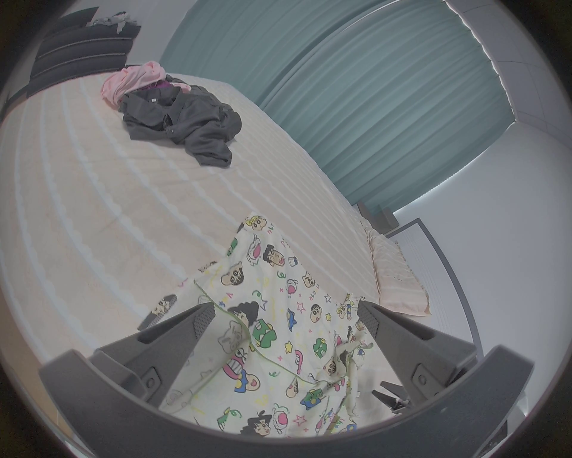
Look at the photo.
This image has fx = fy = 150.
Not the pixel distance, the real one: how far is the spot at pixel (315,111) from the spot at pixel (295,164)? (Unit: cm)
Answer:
79.1
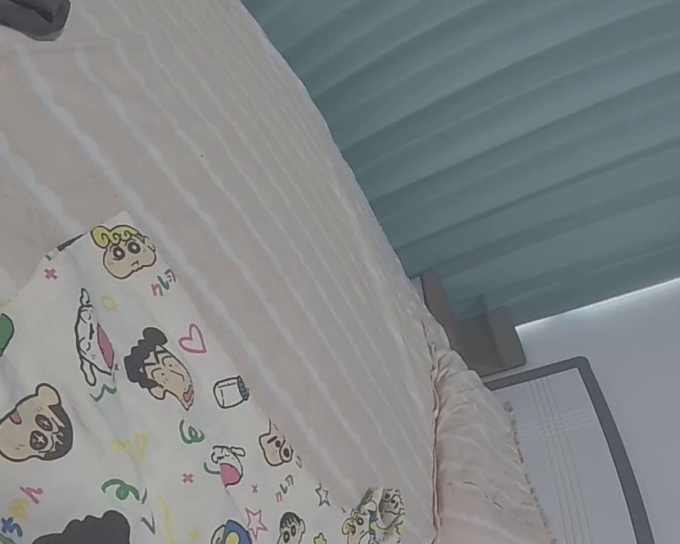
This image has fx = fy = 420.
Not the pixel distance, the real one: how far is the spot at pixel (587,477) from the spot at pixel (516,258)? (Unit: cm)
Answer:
85.4
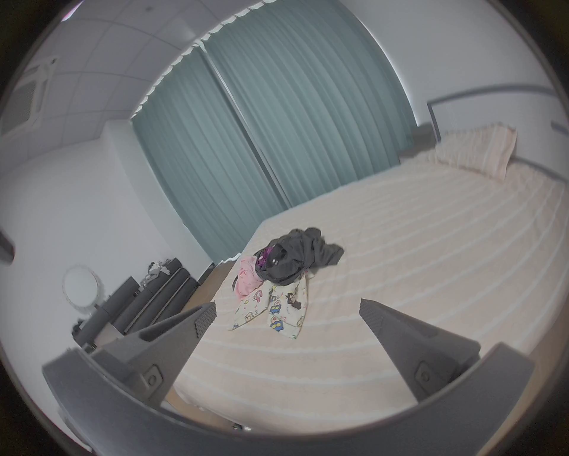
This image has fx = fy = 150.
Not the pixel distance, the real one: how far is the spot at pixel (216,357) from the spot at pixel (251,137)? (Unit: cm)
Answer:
174.3
